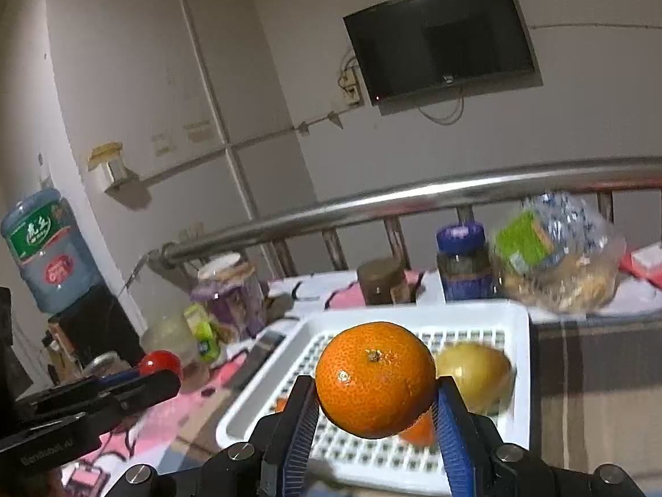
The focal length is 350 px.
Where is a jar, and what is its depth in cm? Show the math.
Location: (464, 266)
Endpoints: (456, 224), (470, 299)
Size in the image = sqrt((470 - 456)^2 + (299 - 224)^2) = 76 px
Real size: about 9.8 cm
Distance = focal length * real size / size in the image = 350 * 9.8 / 76 = 45.1 cm
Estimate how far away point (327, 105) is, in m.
1.603
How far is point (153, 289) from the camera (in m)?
1.009
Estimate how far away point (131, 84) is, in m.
0.857
